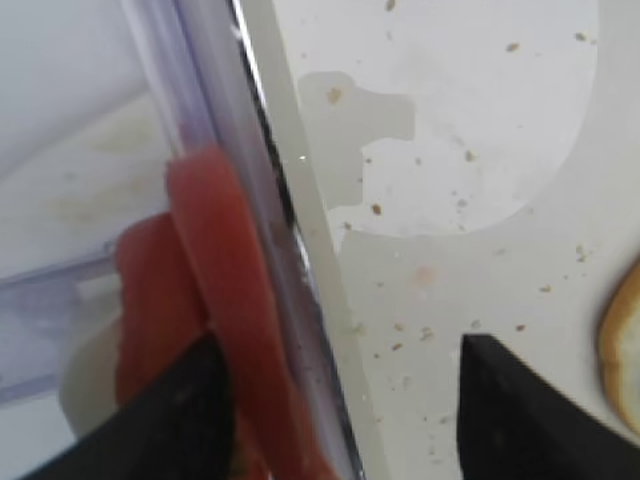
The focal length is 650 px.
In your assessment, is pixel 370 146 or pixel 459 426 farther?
pixel 370 146

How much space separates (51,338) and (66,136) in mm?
55

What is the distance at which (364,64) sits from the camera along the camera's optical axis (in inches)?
6.29

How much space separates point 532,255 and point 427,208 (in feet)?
0.118

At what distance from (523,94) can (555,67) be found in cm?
1.0

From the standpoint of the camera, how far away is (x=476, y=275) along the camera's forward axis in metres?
0.187

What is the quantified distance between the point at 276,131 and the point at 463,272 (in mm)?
67

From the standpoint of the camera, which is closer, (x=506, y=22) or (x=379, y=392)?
(x=506, y=22)

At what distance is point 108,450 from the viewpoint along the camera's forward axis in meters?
0.081

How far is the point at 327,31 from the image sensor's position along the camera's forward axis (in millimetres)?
156

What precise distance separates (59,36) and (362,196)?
0.081m

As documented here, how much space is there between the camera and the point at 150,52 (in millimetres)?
154

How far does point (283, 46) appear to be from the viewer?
15.6 cm

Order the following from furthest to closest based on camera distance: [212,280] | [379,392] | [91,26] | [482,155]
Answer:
1. [379,392]
2. [482,155]
3. [91,26]
4. [212,280]

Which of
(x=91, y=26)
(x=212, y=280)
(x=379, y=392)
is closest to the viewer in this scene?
(x=212, y=280)

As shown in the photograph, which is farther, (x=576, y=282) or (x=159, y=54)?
(x=576, y=282)

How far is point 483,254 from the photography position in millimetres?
184

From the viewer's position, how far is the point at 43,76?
0.503ft

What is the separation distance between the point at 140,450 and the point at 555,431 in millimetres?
51

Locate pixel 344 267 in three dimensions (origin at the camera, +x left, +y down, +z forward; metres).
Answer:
(-0.007, 0.008, 0.180)

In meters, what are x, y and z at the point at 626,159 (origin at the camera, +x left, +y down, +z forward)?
(-0.085, -0.022, 0.179)

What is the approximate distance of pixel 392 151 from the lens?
169 millimetres

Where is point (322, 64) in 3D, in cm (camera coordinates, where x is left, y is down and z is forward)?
(-0.1, -4.3, 15.8)
